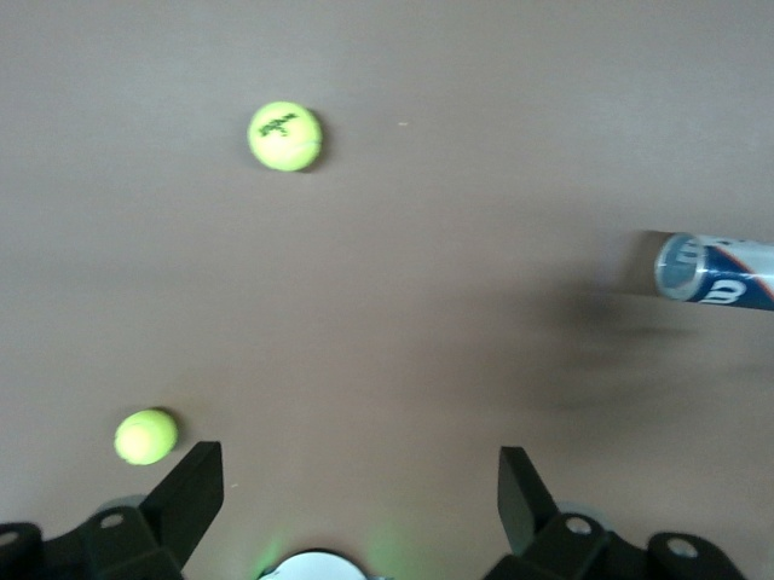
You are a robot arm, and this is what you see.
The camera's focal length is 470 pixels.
Relative to the gripper's fingertips, the tennis ball at x=283, y=133 is positioned 95mm to the left, 194mm up and 310mm forward.
With respect to the fingers, the can at x=699, y=268 is located on the right.
From the look of it, the can at x=699, y=268 is 451mm from the camera.
